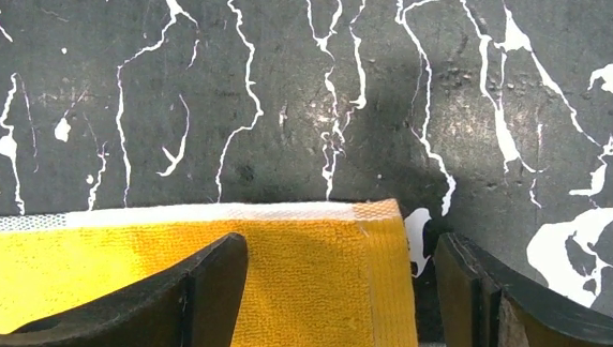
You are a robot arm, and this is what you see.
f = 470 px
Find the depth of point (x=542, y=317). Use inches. Somewhere near 2.8 in.
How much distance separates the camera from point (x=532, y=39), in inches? That's 5.4 in.
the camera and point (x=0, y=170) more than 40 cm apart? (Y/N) N.
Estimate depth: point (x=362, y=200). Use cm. Roughly 15.1 cm.
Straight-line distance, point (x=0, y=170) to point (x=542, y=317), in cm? It comes to 17.6 cm.
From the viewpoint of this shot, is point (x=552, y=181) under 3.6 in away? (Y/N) N.
